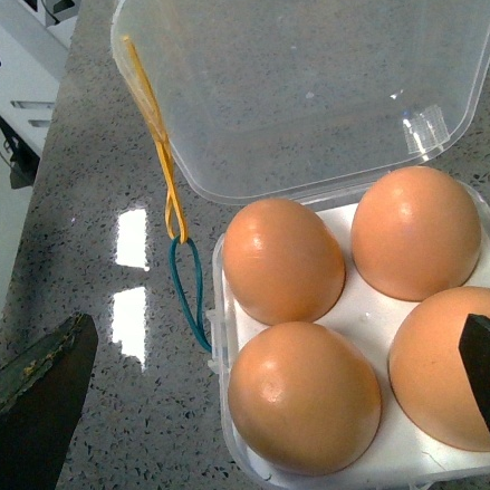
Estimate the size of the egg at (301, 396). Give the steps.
Physical size ≈ 4.3 cm
Opposite edges: (235, 364), (375, 433)
Apparent size = √((375 − 235)² + (433 − 364)²) = 156 px
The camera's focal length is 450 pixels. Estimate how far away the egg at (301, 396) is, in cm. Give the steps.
Distance from the camera = focal length × physical size / apparent size = 450 × 4.3 / 156 = 12.4 cm
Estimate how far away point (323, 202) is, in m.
0.173
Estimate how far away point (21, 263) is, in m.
0.248
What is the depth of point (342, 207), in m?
0.171
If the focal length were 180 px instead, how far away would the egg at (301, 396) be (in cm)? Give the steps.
Distance from the camera = focal length × physical size / apparent size = 180 × 4.3 / 156 = 5.0 cm
